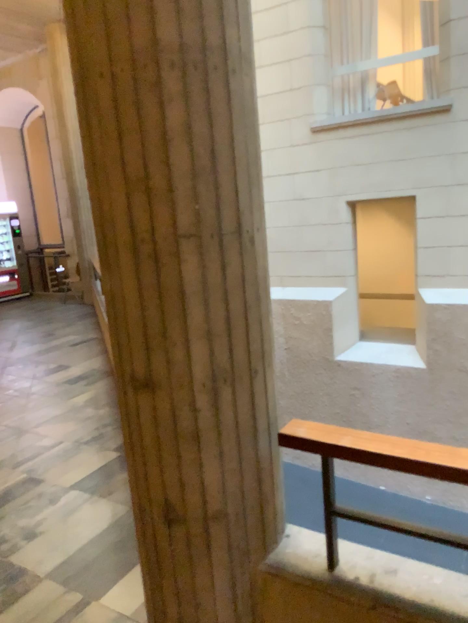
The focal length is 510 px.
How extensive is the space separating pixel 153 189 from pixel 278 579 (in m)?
1.26

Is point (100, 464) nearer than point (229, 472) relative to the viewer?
No

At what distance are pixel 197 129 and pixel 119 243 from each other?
382 millimetres

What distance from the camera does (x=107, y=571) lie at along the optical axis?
2326 millimetres

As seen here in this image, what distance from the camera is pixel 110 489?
3.01 meters

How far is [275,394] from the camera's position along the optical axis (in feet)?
5.56

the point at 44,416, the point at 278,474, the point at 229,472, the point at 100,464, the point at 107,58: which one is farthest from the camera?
the point at 44,416

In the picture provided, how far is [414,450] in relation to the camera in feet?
4.54

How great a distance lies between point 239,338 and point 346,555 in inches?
30.9

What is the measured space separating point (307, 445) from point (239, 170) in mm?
826

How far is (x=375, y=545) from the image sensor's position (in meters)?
1.68

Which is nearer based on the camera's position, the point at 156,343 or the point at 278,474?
the point at 156,343

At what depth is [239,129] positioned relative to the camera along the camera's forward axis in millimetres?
1431

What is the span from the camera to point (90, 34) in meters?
1.36

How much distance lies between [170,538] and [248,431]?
1.41 ft

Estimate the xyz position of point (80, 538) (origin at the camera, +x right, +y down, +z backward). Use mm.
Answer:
(-772, 1183, -2586)

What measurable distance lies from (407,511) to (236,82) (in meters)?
1.33

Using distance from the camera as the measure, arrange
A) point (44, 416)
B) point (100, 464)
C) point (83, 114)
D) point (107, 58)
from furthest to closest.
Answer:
point (44, 416) > point (100, 464) > point (83, 114) > point (107, 58)

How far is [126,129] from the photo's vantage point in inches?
53.4

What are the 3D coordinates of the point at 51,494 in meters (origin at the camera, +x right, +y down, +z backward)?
(-1.08, 1.13, -3.04)

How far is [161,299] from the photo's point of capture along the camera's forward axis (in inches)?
56.5

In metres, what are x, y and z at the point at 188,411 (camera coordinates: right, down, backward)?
(-0.13, 0.31, -1.50)

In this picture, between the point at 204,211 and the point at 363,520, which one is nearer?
the point at 204,211
